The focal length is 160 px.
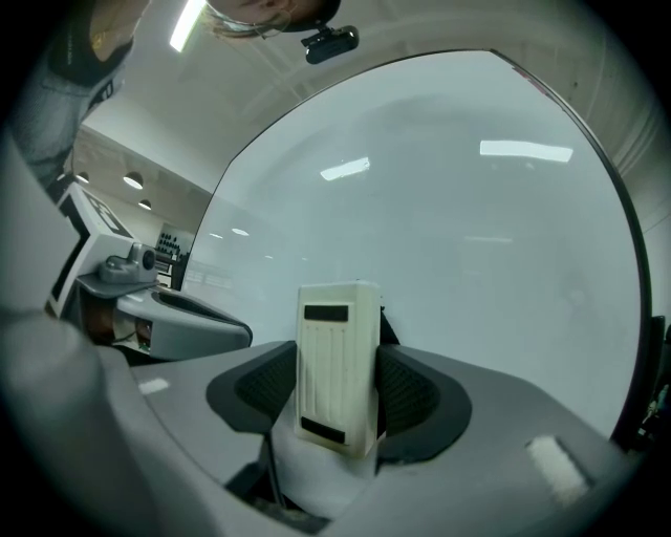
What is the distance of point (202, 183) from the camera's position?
198.9cm

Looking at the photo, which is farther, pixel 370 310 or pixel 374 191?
pixel 374 191

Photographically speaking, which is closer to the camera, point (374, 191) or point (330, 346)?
point (330, 346)

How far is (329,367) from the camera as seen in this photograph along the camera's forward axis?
83 mm

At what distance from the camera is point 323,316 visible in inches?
3.69

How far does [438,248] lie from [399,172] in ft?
0.305

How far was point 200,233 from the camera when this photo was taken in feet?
2.015

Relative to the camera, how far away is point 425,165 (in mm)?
135

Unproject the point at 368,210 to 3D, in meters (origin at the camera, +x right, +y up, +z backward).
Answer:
(0.034, 0.056, -0.158)

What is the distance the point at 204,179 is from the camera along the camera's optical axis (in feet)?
6.574

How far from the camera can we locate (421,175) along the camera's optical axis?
135 mm

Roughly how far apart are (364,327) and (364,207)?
126 mm

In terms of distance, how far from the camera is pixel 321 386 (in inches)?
3.31

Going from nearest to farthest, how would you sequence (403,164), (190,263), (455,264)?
1. (455,264)
2. (403,164)
3. (190,263)

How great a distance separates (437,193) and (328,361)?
16.1cm

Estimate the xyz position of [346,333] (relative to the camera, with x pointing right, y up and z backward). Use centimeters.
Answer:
(0.6, -3.9, -8.4)

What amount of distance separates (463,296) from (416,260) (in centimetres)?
4.6

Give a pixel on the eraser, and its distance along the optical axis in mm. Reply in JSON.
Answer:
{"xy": [337, 361], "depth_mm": 82}
